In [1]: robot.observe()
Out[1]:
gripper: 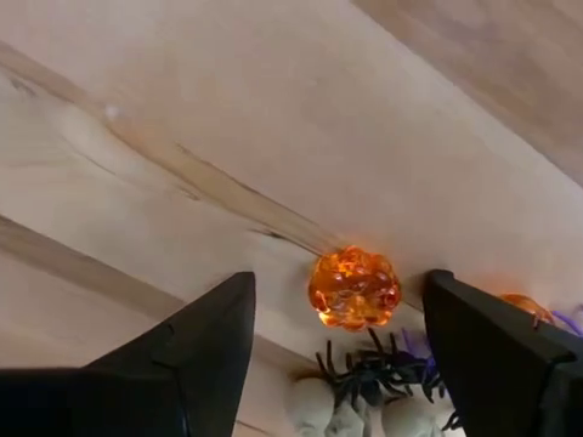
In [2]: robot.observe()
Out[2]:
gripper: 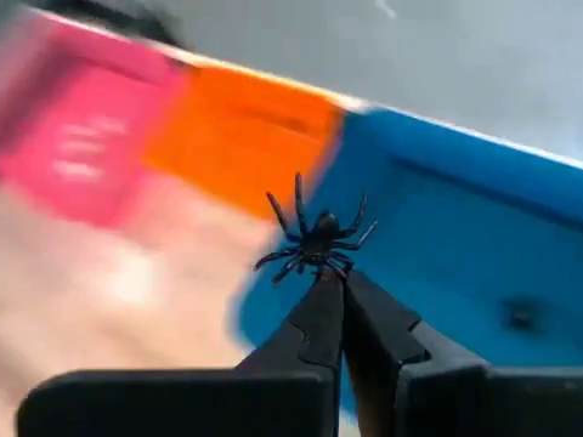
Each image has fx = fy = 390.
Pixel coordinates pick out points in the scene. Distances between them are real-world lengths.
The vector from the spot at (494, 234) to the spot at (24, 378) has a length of 43.3 cm.
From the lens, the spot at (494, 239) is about 28.2 cm away.
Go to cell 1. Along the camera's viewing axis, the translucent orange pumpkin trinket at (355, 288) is 9.8 cm out.
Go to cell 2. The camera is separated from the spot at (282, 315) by 27.8 cm.
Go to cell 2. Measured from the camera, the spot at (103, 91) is 51.1 cm away.
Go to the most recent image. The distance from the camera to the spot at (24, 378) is 37.7 cm.
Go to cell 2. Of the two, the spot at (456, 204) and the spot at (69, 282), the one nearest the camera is the spot at (456, 204).
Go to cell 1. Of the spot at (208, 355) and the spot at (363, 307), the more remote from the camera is the spot at (363, 307).
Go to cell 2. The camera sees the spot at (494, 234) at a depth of 28.3 cm.
